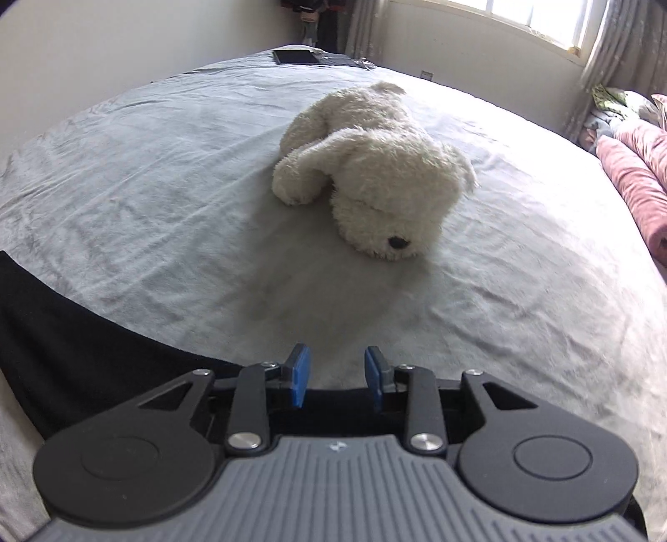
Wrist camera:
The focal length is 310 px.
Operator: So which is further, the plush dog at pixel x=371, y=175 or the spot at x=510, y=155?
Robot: the spot at x=510, y=155
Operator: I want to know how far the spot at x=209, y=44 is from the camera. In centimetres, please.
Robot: 136.7 centimetres
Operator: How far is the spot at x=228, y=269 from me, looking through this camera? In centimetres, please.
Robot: 26.8 centimetres
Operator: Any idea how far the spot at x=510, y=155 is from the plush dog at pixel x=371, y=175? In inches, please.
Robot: 20.2 inches
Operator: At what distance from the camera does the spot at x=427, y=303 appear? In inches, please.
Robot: 10.7 inches
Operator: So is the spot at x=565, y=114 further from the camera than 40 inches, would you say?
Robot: yes
